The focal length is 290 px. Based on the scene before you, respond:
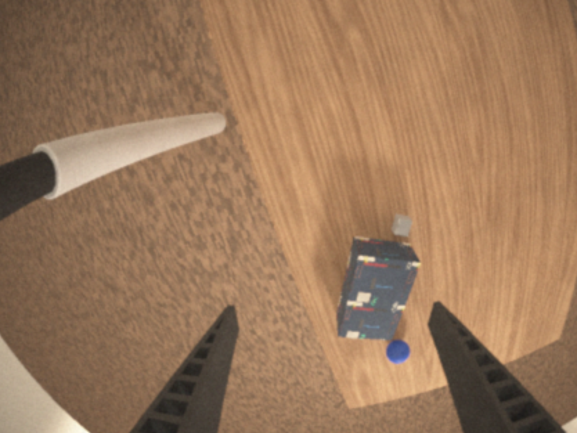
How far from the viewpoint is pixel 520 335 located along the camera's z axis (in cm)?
40.5

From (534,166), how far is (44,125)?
2.039 metres

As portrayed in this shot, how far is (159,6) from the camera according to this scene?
987mm

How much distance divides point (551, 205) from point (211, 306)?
5.089ft

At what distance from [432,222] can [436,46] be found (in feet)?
0.724

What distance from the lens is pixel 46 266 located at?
5.276ft

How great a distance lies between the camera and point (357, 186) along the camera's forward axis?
34.0cm

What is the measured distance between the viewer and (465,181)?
0.321m

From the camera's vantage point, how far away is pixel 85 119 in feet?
3.954

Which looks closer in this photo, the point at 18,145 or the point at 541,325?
the point at 541,325

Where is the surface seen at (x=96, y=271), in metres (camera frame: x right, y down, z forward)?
(-1.213, 0.328, 1.546)

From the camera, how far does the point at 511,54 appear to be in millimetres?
251

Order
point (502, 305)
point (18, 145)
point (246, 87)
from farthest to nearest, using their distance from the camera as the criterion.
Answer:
point (18, 145), point (502, 305), point (246, 87)

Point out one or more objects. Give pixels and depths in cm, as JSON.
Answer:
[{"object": "block", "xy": [401, 224], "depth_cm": 33.2}, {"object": "box", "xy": [375, 288], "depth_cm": 33.1}, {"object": "ball", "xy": [397, 352], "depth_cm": 39.0}]

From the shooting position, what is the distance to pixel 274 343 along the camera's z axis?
1582 mm

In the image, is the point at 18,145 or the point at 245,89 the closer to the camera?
the point at 245,89

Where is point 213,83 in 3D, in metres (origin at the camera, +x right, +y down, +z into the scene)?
(-0.318, -0.547, 1.106)

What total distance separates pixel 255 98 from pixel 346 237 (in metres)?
0.202
